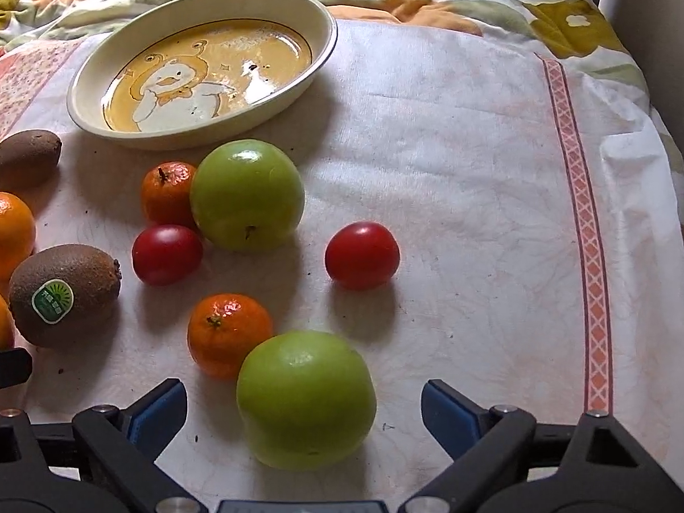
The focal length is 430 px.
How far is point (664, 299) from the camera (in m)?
0.145
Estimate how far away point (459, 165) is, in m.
0.230
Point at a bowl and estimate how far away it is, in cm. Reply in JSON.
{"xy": [201, 69], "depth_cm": 28.7}
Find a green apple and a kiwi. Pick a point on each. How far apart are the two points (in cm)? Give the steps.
Green apple: at (305, 388), depth ≈ 12.3 cm
Kiwi: at (65, 290), depth ≈ 17.6 cm
Offset across the image ≈ 11.4 cm
Depth offset = 17.6 − 12.3 = 5.3 cm
Straight-line distance = √(offset across the image² + depth offset²) = √(11.4² + 5.3²) = 12.6 cm
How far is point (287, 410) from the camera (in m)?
0.123
